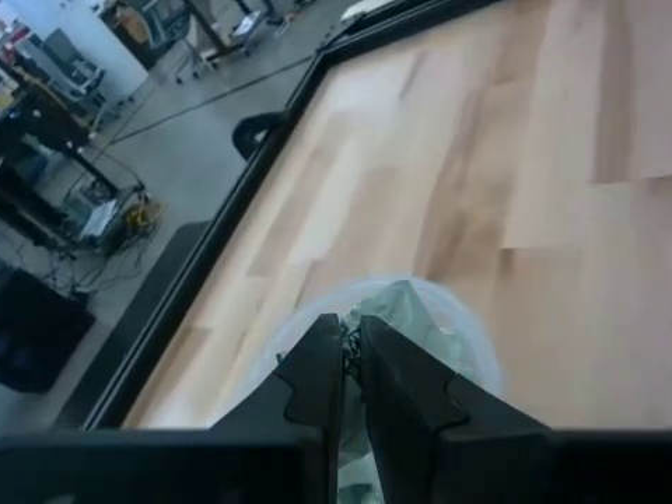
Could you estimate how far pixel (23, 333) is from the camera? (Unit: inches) 86.0 in or so.
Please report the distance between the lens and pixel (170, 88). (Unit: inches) It's about 185.8 in away.
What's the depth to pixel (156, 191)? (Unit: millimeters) 3181 mm or so.
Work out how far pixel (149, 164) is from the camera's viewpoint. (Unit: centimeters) Pixel (149, 164) sits about 361.0 cm away.
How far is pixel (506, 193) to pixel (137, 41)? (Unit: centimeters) It's about 544.3 cm.
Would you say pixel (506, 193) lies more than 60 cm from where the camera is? No.
